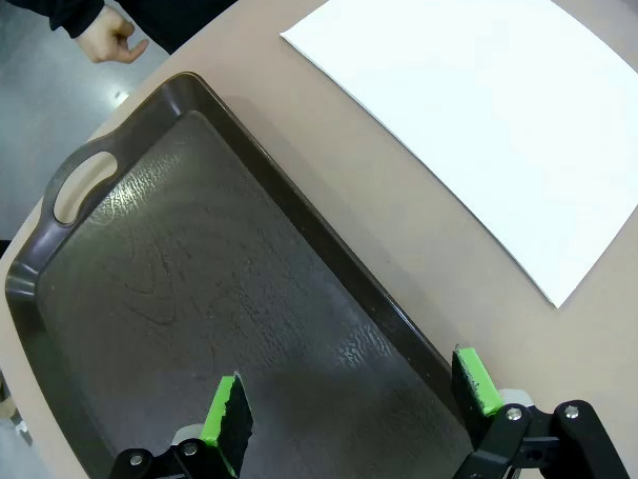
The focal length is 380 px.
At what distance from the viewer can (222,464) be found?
86 millimetres

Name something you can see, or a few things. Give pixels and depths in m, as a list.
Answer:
- white paper (492, 112): 0.243 m
- tray floor (199, 302): 0.257 m

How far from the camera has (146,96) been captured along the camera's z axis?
0.302 meters

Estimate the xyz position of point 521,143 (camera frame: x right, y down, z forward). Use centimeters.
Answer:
(14.3, -6.7, 23.5)

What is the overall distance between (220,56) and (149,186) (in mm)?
127

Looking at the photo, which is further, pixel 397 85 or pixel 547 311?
pixel 397 85

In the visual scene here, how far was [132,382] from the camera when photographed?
0.844 ft

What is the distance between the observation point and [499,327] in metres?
0.220

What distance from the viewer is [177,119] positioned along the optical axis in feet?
0.939

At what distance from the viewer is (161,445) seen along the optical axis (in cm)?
24.4

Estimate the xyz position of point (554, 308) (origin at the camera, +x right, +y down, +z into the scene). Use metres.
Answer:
(0.155, 0.046, 0.214)

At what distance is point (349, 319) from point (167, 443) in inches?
6.70

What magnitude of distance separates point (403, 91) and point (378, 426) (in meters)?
0.232

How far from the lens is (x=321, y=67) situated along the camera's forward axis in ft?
0.895

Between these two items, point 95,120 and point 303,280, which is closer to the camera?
point 303,280

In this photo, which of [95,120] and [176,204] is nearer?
[176,204]

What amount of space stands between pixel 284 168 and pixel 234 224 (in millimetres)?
52

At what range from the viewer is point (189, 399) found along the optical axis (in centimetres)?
24.7
